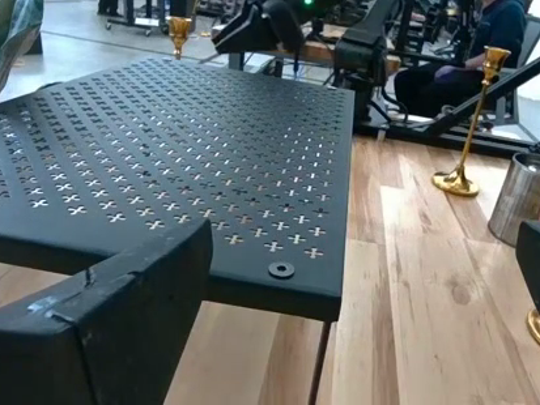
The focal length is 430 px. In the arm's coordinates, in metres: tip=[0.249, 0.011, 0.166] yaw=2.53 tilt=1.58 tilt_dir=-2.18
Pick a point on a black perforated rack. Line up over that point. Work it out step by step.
Black perforated rack: pixel (143, 158)
Where the gripper would land: (343, 360)
Gap right in the image ~ -0.104 m
Gap up in the image ~ 0.113 m
Image right, in the arm's axes = (cos(yaw), sin(yaw)) = (cos(2.53), sin(2.53)) = (-0.819, 0.574)
Image up, in the arm's axes = (-sin(yaw), cos(yaw)) = (-0.574, -0.819)
Move = gap right * image right + gap up * image up = -0.104 * (-0.819, 0.574) + 0.113 * (-0.574, -0.819) = (0.020, -0.152) m
New position = tip + move = (0.249, 0.011) + (0.020, -0.152) = (0.269, -0.141) m
Length of the move = sqrt(0.020**2 + (-0.152)**2) = 0.153 m
Lined up to begin with (within 0.02 m)? 0.153 >= 0.02, so no
